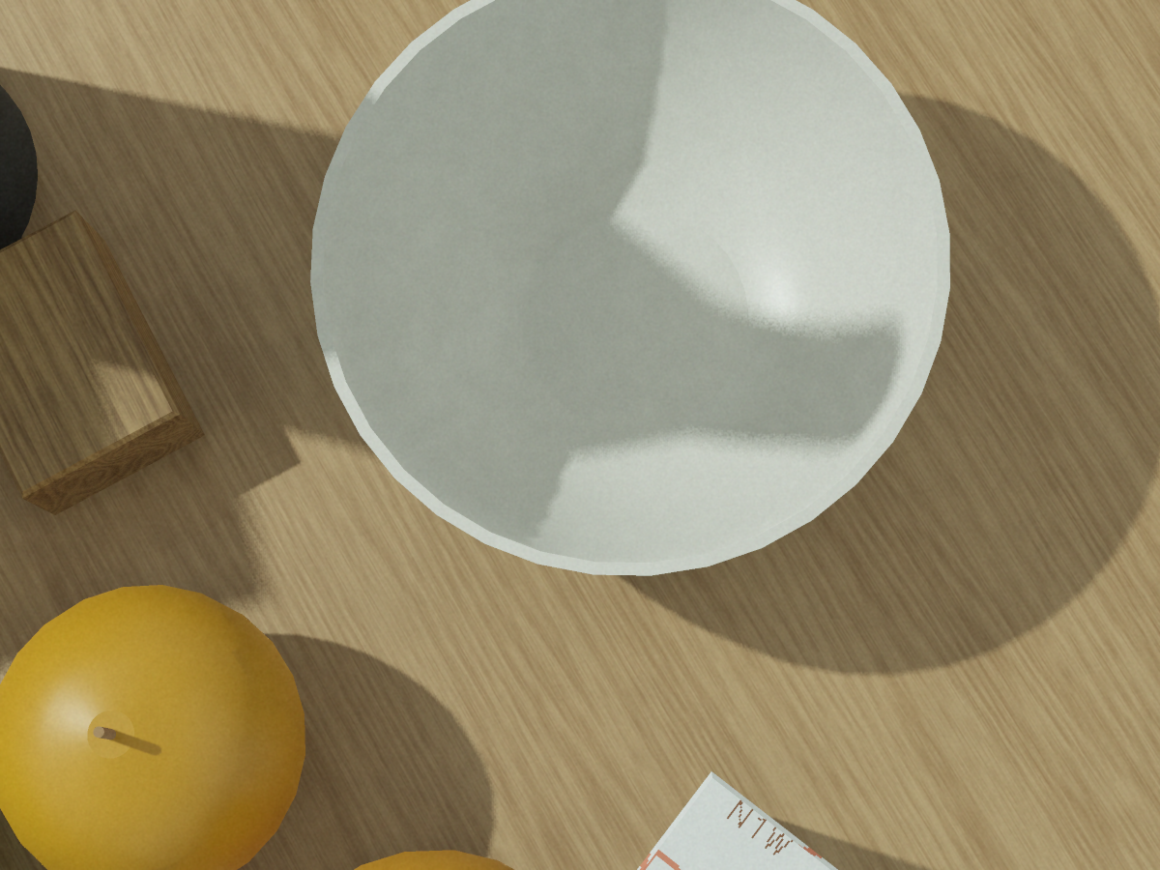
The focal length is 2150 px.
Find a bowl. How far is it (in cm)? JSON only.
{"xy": [630, 275], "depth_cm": 57.2}
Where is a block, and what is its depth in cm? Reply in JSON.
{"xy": [79, 370], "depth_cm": 54.6}
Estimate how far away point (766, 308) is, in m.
0.567
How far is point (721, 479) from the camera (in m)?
0.550
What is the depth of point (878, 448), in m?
0.499
